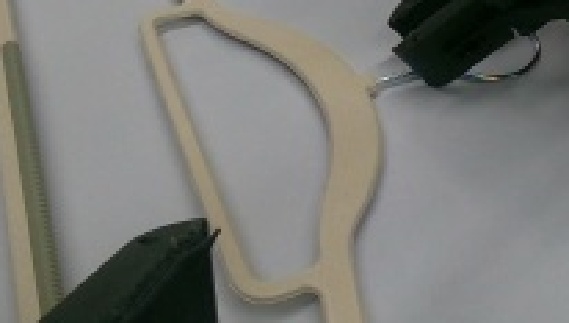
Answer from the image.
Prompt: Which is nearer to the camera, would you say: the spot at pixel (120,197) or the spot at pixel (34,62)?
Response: the spot at pixel (120,197)

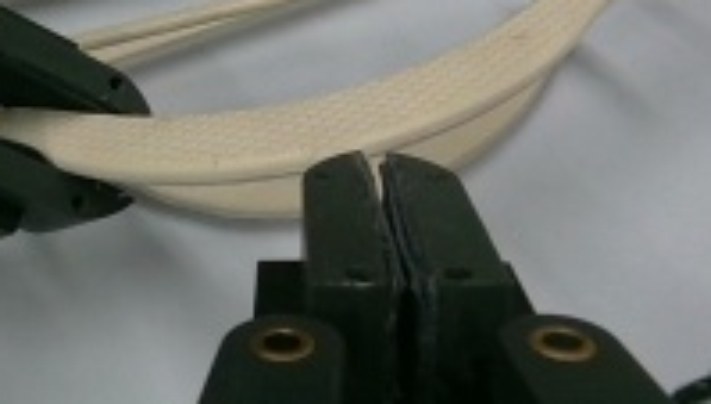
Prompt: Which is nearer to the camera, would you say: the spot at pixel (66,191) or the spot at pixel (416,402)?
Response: the spot at pixel (416,402)

